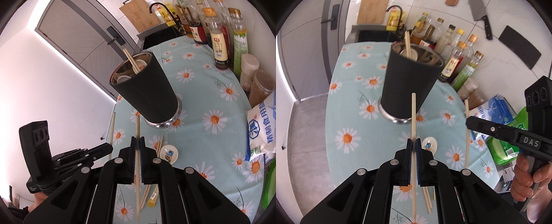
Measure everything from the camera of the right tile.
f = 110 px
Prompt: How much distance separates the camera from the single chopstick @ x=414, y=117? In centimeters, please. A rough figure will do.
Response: roughly 14 centimeters

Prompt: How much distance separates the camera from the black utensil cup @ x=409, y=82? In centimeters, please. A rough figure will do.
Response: roughly 17 centimeters

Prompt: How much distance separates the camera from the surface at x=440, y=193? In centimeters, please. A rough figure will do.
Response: roughly 5 centimeters

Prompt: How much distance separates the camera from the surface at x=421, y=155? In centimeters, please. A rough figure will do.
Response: roughly 9 centimeters

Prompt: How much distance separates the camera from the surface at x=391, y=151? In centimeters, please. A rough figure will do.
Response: roughly 22 centimeters

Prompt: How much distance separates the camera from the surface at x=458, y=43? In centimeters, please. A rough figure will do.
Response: roughly 31 centimeters

